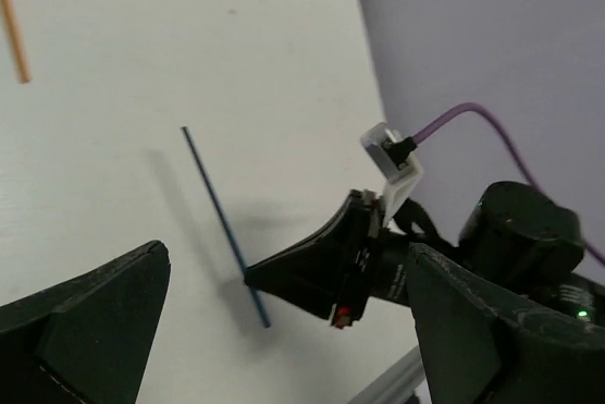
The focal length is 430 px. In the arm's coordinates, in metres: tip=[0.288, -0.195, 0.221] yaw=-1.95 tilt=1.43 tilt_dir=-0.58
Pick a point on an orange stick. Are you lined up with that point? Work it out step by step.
Orange stick: at (10, 27)
Going straight down, the gripper lands at: (18, 313)
Error right in the picture ≈ -0.059 m
Error up in the picture ≈ 0.185 m
Picture right, in the arm's axes = (cos(yaw), sin(yaw)) = (cos(-1.95), sin(-1.95)) = (-0.370, -0.929)
Picture up, in the arm's axes = (-sin(yaw), cos(yaw)) = (0.929, -0.370)
Move = error right × picture right + error up × picture up = -0.059 × (-0.370, -0.929) + 0.185 × (0.929, -0.370) = (0.194, -0.014) m
Target = tip + move = (0.288, -0.195) + (0.194, -0.014) = (0.482, -0.209) m
Length of the move = √(0.194² + (-0.014)²) = 0.195 m
Lined up (within 0.02 m)? 0.195 ≥ 0.02, so no
